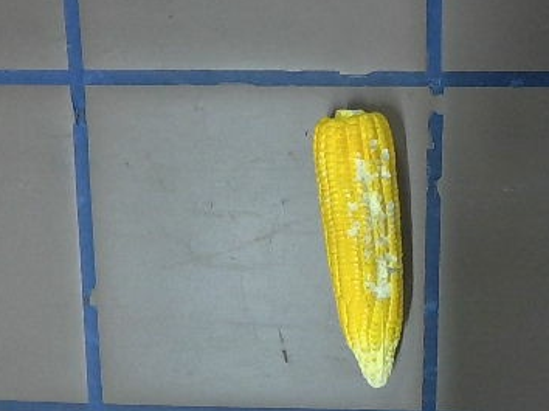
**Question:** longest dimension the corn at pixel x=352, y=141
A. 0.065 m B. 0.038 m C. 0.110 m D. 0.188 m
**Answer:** D.

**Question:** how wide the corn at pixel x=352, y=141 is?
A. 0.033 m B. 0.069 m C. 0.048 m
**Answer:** C.

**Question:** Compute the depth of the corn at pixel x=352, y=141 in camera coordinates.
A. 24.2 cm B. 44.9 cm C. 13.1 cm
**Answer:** B.

